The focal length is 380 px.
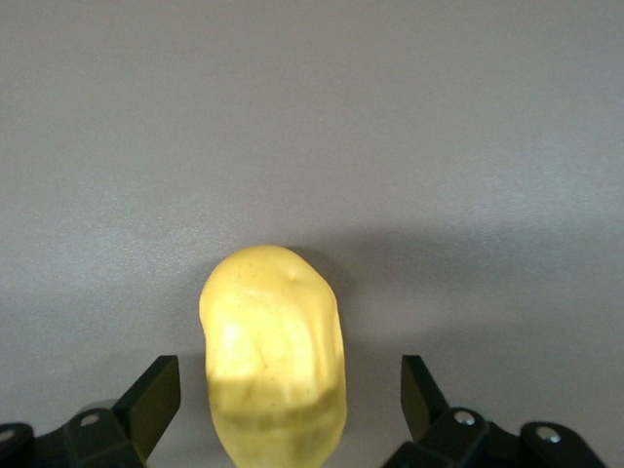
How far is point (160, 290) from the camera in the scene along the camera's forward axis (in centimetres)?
17.6

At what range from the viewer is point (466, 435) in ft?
0.320

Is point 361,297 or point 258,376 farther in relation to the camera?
point 361,297

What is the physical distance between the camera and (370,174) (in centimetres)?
18.4

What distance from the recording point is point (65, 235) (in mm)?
177

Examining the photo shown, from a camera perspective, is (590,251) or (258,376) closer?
(258,376)

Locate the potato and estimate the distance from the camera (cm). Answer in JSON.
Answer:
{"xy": [274, 356], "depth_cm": 13.6}

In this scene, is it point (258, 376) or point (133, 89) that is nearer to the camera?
point (258, 376)

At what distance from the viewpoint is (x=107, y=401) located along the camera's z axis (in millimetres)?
172

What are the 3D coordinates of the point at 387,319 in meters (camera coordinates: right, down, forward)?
(0.034, 0.038, 0.178)

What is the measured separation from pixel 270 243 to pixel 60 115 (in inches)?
4.71

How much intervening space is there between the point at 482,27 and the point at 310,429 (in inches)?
8.04

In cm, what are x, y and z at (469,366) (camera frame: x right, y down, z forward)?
(7.3, 6.0, 17.7)

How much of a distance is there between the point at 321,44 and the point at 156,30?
0.083 metres

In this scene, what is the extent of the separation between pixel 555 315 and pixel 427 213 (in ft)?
0.259

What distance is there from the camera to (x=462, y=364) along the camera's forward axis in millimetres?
177

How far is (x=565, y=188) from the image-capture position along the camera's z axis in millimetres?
185

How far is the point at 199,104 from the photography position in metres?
0.184
